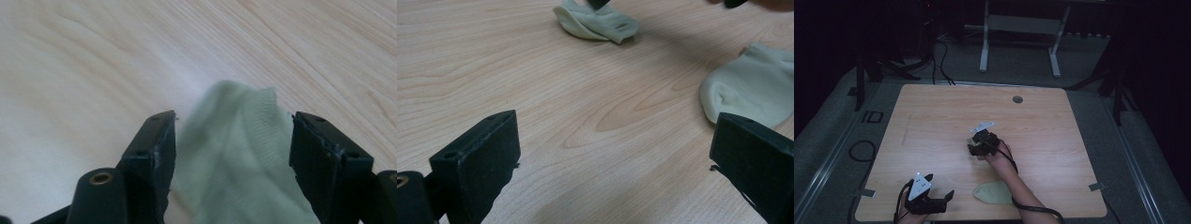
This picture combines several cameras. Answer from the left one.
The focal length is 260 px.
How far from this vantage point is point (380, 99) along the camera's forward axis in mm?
162

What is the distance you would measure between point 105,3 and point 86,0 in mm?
14

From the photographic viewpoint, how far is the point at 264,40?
0.18m

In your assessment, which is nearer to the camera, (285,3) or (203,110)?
(203,110)

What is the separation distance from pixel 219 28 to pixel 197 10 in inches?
0.89

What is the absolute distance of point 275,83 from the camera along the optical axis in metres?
0.17

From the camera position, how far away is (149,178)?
0.228 feet

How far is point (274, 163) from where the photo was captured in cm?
11.5

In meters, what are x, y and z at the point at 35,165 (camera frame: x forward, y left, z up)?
(0.143, 0.088, -0.029)

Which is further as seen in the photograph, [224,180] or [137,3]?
[137,3]

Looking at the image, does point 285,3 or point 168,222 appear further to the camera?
point 285,3

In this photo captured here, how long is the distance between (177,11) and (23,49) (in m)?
0.10

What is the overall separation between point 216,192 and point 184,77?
7.9 centimetres

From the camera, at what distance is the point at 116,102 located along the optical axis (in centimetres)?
16.0

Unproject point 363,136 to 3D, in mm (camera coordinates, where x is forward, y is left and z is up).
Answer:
(152, -98, -14)

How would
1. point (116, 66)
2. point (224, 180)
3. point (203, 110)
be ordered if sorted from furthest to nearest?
point (116, 66), point (203, 110), point (224, 180)

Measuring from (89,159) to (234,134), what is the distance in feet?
0.27

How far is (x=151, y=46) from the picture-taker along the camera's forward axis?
0.584ft

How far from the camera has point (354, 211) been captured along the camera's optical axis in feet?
0.22

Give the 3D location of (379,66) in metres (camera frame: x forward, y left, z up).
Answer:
(0.173, -0.122, 0.031)

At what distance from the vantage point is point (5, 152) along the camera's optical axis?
0.15m

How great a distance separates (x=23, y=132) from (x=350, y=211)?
163 millimetres

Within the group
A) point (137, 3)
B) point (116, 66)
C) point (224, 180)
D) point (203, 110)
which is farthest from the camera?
point (137, 3)
